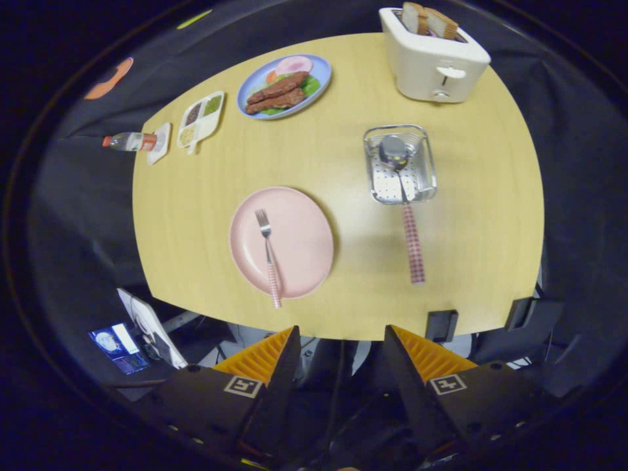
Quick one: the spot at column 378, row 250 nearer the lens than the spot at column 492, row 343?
Yes.
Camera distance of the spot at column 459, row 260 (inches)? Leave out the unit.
10.6
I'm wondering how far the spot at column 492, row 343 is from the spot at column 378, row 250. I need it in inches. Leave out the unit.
27.9
